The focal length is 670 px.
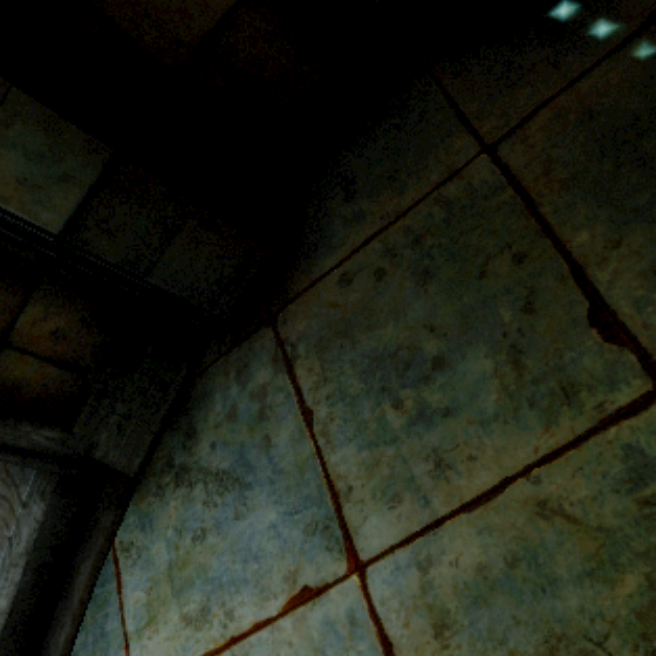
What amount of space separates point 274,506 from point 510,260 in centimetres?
125

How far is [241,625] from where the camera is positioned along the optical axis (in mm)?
2434

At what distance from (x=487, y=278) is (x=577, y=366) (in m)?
0.46

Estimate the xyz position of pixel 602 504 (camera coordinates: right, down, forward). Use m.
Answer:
(0.77, 0.49, 1.86)

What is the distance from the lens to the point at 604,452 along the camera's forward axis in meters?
1.90

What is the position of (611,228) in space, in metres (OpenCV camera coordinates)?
(0.91, -0.32, 2.11)

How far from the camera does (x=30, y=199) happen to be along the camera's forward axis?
7.03 ft

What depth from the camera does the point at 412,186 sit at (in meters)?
2.66

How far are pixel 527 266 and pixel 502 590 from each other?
103cm

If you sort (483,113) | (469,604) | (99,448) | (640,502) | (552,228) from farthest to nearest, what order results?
1. (99,448)
2. (483,113)
3. (552,228)
4. (469,604)
5. (640,502)

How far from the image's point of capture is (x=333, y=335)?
264 centimetres

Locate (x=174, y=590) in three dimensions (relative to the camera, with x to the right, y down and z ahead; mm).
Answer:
(-604, 1037, 2679)

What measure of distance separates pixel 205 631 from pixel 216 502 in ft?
1.54

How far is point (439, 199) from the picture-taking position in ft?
8.40

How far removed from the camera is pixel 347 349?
101 inches

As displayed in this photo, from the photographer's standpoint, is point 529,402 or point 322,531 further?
point 322,531

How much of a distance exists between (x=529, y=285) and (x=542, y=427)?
482 millimetres

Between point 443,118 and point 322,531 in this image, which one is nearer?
point 322,531

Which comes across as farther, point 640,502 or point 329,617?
point 329,617

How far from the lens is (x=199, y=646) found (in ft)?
8.24

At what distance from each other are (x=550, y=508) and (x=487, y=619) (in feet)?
1.20

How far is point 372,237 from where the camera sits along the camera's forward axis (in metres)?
2.70

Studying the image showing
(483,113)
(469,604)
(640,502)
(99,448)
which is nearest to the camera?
(640,502)
